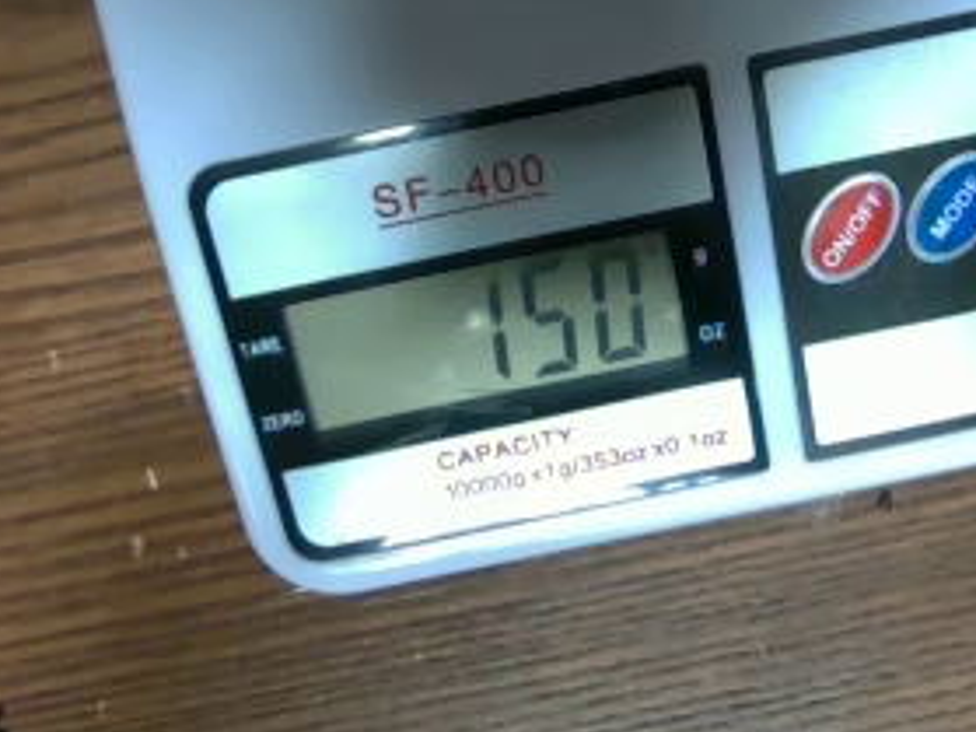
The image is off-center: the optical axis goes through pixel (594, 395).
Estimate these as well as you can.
Give me the signed offset of the display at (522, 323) from the camera along each of the axes x right, y down, z forward, in millimetres.
=> (-9, -9, 154)
